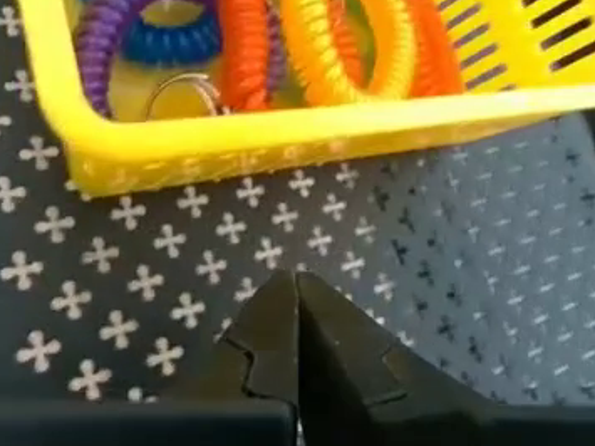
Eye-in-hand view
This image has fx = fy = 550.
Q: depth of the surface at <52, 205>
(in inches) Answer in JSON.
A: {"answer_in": 4.1}
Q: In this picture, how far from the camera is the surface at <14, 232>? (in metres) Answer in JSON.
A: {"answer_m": 0.100}
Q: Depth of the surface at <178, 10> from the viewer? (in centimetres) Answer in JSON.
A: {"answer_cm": 14.5}
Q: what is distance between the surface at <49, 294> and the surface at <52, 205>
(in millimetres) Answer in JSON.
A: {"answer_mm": 18}
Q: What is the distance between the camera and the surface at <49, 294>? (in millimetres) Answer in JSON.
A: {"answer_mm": 101}
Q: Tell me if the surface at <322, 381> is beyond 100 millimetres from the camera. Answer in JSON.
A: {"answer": false}
